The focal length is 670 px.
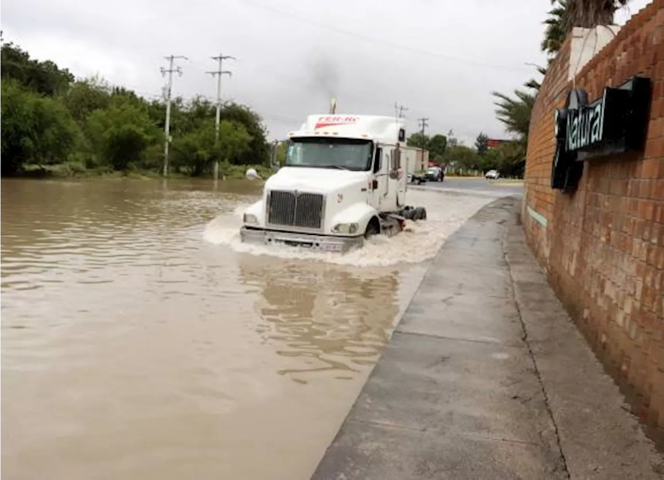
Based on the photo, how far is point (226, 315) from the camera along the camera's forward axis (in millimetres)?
7598

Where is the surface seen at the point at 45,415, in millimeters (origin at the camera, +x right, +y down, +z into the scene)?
(-1917, 1176, 4496)

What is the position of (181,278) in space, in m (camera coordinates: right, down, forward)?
(-2.20, 0.56, 9.83)

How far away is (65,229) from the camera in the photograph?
1505 centimetres

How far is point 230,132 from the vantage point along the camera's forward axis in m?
62.7

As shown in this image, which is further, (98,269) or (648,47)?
(98,269)

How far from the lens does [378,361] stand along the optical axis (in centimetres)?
561

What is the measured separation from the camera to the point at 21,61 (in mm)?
66062

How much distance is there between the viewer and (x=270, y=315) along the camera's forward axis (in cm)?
781

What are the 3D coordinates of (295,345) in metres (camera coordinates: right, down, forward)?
(-0.36, 1.03, 6.56)

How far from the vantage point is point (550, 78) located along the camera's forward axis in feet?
43.5

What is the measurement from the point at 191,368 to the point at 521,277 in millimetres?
5727

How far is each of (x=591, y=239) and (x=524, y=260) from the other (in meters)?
5.46

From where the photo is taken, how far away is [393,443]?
3840 millimetres

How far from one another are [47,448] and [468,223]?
54.0 ft

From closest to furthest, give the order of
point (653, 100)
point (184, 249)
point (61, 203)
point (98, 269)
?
point (653, 100) < point (98, 269) < point (184, 249) < point (61, 203)

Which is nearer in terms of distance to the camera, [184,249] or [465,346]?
[465,346]

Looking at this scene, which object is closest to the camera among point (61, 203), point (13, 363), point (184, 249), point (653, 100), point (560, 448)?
point (560, 448)

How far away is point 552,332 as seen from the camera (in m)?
6.49

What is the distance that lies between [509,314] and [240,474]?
439 cm

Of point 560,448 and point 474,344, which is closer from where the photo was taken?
point 560,448

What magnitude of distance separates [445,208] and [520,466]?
87.6 ft

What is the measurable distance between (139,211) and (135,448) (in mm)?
17752
